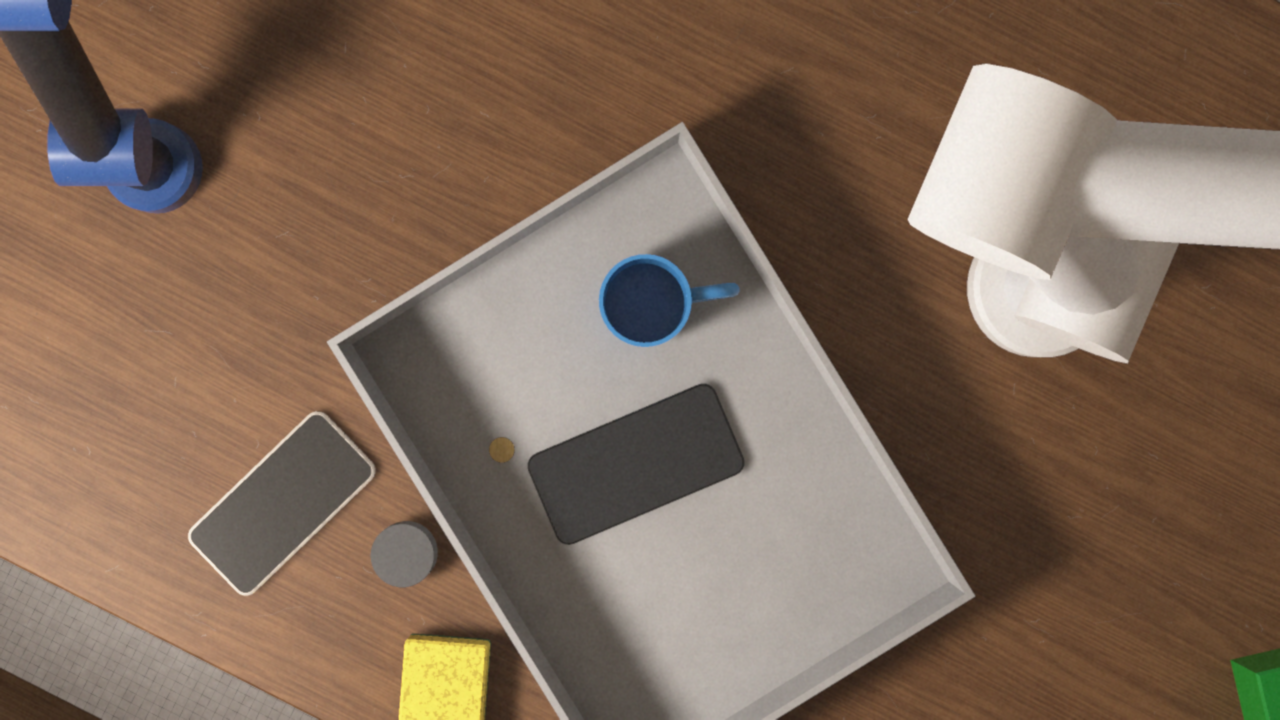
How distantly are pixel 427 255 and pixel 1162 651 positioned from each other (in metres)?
0.632

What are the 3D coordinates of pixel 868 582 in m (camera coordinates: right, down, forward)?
(0.173, 0.168, 1.440)

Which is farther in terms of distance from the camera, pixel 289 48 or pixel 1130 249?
pixel 289 48

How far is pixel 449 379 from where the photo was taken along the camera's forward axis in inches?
56.67

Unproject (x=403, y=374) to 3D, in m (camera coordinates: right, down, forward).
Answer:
(-0.179, 0.011, 1.439)

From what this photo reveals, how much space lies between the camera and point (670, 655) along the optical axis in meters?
1.441

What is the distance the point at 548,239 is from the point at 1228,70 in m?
0.530

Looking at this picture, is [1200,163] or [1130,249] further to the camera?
[1130,249]

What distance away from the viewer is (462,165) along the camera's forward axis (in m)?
1.441

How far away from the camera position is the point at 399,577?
1.418 m

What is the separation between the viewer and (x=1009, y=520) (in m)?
1.443

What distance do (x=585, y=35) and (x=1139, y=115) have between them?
0.423 metres

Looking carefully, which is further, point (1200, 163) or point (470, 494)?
point (470, 494)

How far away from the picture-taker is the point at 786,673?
56.72 inches

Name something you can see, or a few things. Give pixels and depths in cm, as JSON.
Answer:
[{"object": "phone", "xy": [281, 503], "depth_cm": 143.5}]

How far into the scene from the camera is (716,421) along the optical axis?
143.1 cm

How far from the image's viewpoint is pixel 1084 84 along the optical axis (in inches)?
56.73

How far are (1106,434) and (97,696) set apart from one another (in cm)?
141.9
